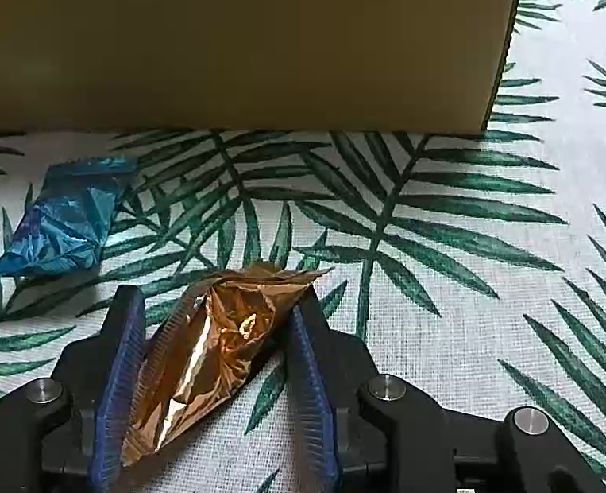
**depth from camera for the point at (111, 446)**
Approx. 75 millimetres.

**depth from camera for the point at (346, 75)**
Approx. 145 millimetres.

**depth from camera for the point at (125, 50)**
Approx. 139 millimetres.

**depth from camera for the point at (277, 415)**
Approx. 118 millimetres.

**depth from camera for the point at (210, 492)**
Approx. 107 millimetres.

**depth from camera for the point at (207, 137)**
Approx. 170 millimetres.

